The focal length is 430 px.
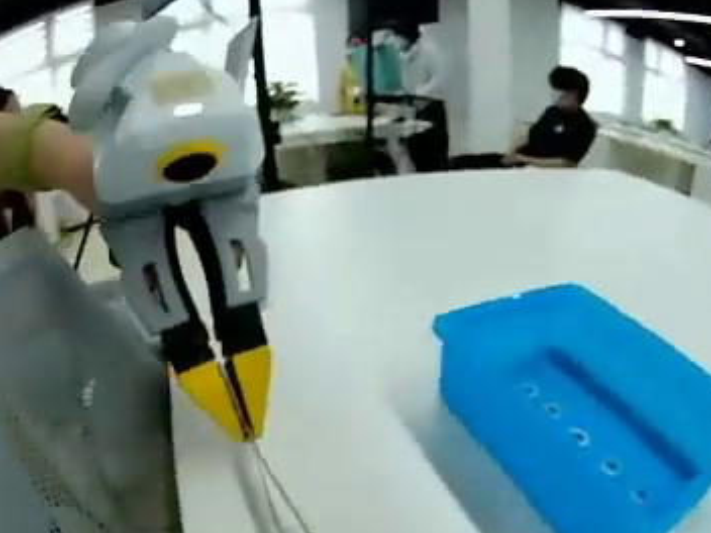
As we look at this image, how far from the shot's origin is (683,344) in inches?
11.16

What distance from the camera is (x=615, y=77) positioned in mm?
4321

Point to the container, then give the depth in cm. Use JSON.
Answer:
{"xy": [592, 394], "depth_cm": 23.3}

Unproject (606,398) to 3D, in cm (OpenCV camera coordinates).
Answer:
(16.0, 7.7, 22.7)

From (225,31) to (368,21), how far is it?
95.33 inches

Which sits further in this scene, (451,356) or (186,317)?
(451,356)

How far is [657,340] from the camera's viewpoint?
202 millimetres

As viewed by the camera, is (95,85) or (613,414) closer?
(95,85)

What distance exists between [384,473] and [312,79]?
416.1 cm

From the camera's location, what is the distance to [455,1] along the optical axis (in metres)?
3.828

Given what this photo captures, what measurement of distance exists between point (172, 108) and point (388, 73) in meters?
1.823

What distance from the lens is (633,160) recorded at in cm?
279.9

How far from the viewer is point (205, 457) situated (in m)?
0.209

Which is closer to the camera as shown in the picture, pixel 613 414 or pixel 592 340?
pixel 613 414

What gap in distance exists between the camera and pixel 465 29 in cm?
393.6

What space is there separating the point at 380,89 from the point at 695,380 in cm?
184.1

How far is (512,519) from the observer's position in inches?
6.45

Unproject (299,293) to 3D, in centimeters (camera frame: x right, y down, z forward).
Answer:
(-5.1, 2.4, 38.7)
